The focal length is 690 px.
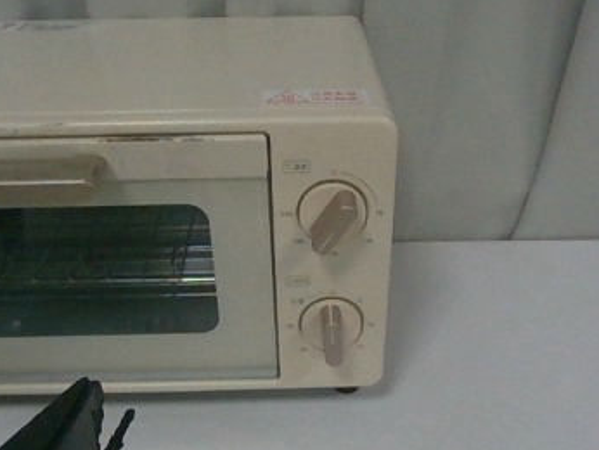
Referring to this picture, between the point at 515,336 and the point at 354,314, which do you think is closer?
the point at 354,314

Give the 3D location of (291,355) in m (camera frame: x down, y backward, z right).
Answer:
(0.077, -0.406, -0.005)

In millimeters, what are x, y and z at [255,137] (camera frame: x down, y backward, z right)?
(-42, -336, -22)

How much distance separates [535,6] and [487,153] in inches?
4.77

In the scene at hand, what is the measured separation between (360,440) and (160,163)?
0.21 m

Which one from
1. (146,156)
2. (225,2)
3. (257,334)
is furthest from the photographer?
(225,2)

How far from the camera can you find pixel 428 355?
48.5 centimetres

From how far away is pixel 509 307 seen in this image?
1.747 ft

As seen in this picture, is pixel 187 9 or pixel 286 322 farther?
pixel 187 9

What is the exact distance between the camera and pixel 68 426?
88 mm

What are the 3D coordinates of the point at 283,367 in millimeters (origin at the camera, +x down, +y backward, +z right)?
(85, -410, -10)

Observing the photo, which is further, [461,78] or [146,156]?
[461,78]

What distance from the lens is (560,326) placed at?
51.2cm

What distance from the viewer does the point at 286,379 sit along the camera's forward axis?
1.365 ft

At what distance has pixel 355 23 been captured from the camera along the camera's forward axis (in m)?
0.48

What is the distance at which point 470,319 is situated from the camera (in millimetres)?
520

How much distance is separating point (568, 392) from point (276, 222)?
24.0 centimetres

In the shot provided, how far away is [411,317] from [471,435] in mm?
117

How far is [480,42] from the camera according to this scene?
20.14 inches

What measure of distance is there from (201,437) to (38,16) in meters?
0.32

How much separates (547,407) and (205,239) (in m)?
0.25

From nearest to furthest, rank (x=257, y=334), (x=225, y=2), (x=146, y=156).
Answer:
(x=146, y=156)
(x=257, y=334)
(x=225, y=2)

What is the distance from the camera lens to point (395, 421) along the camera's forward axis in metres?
0.43
